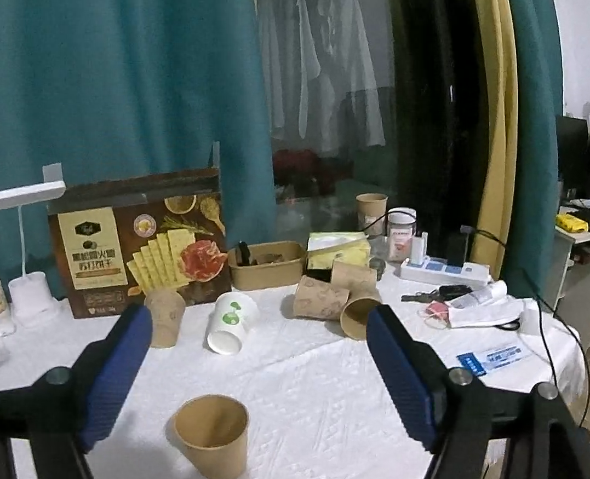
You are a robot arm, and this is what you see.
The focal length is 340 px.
The distance separating the surface at (463,384) and the surface at (165,359) is roughly 497 mm.
The distance separating the surface at (207,26) and the surface at (239,194) is roughly 368 mm.
The distance separating the surface at (122,225) and the surface at (370,46) is roughly 1365 mm.
In this image, the depth of the surface at (165,359) is roughly 481 mm.
The z-distance from the camera to the surface at (239,194) is 718 mm.
In this image, the depth of the surface at (26,195) is roughly 402 mm.
